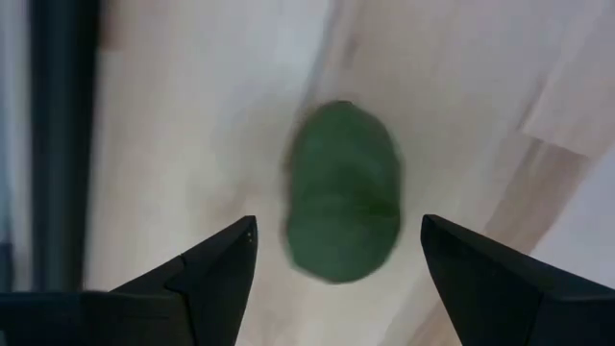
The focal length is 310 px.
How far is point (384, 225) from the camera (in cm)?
11.1
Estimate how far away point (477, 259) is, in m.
0.07
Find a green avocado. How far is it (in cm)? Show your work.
Location: (344, 193)
Endpoints: (289, 192), (400, 192)
Apparent size = 400 - 289 = 111 px
Actual size: about 4.1 cm
Depth = focal length * actual size / apparent size = 310 * 4.1 / 111 = 11.5 cm
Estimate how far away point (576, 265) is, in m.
0.15
